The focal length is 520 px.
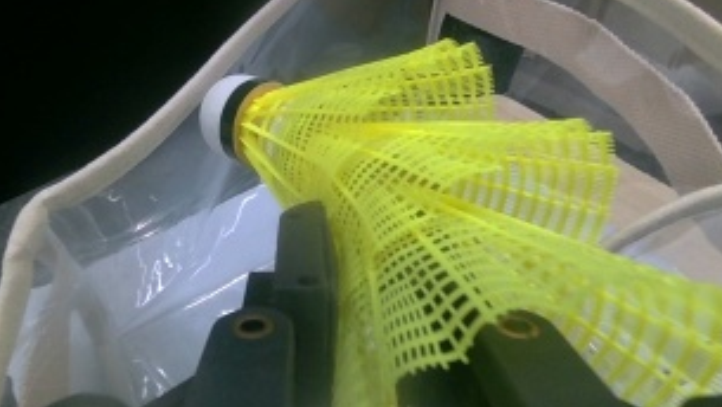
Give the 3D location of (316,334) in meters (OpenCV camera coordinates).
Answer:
(-0.007, 0.020, 0.078)

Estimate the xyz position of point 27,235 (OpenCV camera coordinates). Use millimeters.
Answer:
(-86, 8, 124)

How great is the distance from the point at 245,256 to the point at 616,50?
247 mm

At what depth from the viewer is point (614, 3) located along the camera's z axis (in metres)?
0.210

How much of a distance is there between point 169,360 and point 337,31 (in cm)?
21.0

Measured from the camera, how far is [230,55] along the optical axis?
0.172 metres

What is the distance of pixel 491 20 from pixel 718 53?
120mm

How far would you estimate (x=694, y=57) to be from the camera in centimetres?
18.0

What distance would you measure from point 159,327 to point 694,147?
0.287 meters

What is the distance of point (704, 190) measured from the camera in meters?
0.136

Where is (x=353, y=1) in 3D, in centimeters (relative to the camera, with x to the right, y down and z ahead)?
(-0.4, -9.7, 24.9)

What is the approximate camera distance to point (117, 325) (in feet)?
1.004

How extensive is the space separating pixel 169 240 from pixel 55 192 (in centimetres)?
23.9

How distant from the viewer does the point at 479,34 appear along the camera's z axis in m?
0.282

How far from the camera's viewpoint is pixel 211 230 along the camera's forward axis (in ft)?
1.207

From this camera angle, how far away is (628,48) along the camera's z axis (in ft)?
0.707

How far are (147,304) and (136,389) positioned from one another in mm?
58

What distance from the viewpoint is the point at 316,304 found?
0.254 feet
